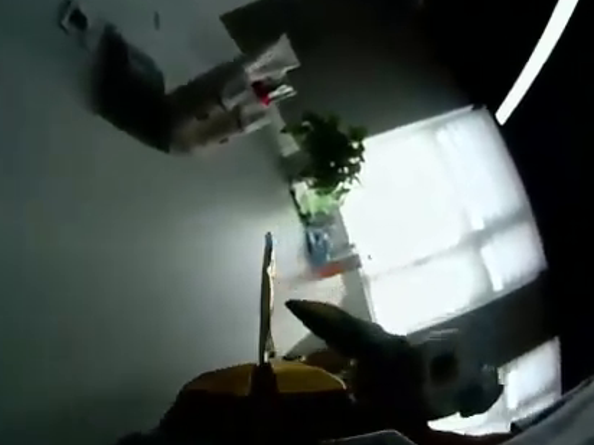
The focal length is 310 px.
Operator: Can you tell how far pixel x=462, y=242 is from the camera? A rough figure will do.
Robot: Pixel x=462, y=242 has a depth from the camera of 2.4 m.
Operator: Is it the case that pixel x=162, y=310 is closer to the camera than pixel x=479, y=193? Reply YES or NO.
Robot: YES
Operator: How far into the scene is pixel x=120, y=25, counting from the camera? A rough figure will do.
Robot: Pixel x=120, y=25 appears at a camera distance of 0.3 m.
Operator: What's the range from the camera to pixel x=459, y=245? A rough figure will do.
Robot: The z-distance from the camera to pixel x=459, y=245 is 2.4 m.
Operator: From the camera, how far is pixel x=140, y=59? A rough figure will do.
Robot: In this image, the depth of pixel x=140, y=59 is roughly 0.3 m.
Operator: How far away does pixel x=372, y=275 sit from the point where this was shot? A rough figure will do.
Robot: The estimated depth of pixel x=372, y=275 from the camera is 2.5 m.
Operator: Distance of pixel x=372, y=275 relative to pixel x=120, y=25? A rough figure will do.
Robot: The Euclidean distance from pixel x=120, y=25 to pixel x=372, y=275 measures 2.5 m.
